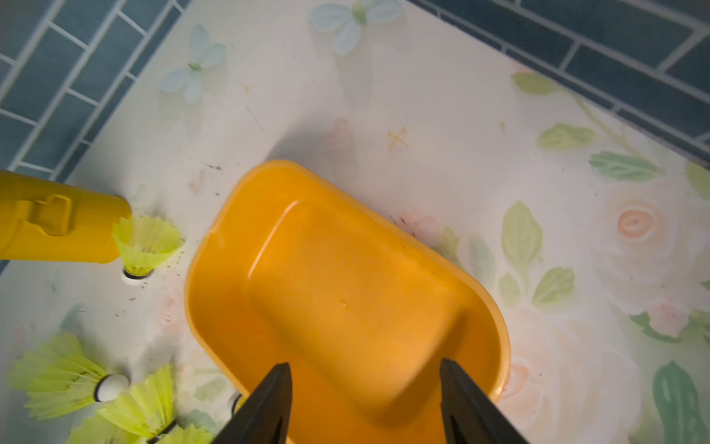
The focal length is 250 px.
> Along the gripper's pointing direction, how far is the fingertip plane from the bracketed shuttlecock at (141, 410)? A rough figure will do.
4 in
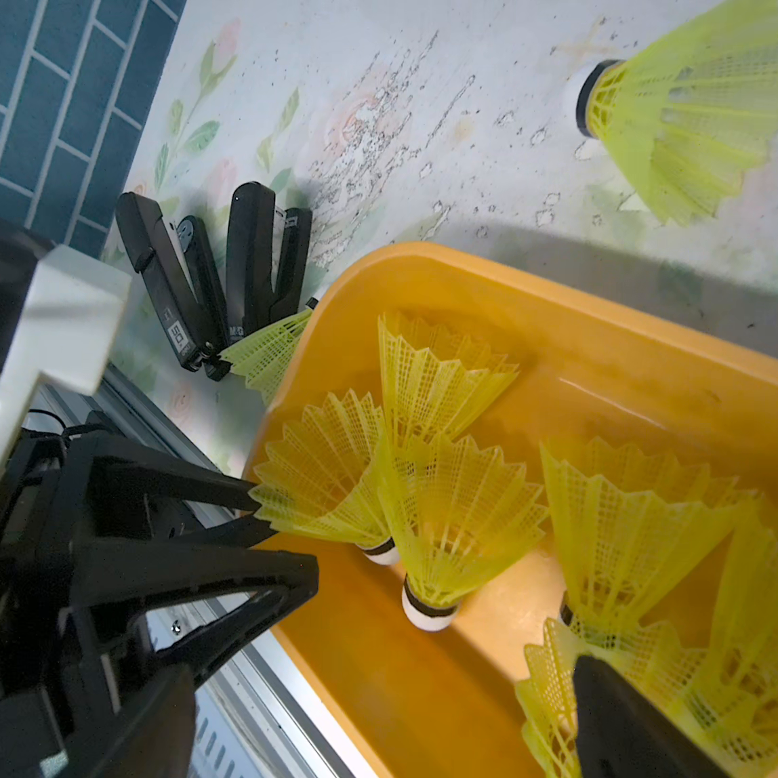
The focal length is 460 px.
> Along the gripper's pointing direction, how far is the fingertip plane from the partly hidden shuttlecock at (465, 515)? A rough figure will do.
3 in
